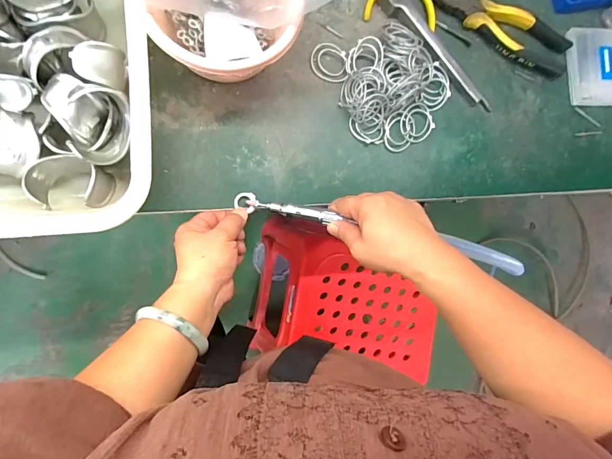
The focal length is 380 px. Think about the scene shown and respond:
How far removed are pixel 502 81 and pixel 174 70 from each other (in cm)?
39.5

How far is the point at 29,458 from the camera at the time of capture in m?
0.217

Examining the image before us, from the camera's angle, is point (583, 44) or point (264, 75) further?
point (583, 44)

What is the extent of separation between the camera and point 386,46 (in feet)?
1.444

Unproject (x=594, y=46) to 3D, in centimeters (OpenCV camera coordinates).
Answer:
(36.8, -23.4, 48.4)

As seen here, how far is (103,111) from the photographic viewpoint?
35.9 centimetres

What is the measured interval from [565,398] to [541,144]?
1.092 feet

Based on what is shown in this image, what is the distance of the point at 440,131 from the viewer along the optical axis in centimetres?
46.4

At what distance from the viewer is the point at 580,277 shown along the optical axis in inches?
52.17

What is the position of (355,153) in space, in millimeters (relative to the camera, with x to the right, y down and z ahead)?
(58, -89, 446)

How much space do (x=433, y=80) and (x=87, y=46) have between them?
371mm

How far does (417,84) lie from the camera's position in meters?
0.421

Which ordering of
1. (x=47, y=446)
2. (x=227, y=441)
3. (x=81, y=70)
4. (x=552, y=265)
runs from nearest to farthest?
(x=227, y=441) < (x=47, y=446) < (x=81, y=70) < (x=552, y=265)

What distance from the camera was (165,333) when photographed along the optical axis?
1.021ft

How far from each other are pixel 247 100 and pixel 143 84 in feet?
0.396

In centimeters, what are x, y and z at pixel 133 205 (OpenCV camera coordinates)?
(-14.7, -2.1, 33.0)

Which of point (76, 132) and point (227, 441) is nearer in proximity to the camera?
point (227, 441)

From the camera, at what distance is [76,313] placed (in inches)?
42.02

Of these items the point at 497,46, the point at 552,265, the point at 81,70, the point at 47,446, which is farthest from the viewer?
the point at 552,265

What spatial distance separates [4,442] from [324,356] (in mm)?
217

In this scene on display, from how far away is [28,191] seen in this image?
0.350 meters

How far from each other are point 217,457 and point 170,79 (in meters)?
0.382

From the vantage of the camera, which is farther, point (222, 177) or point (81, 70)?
point (222, 177)
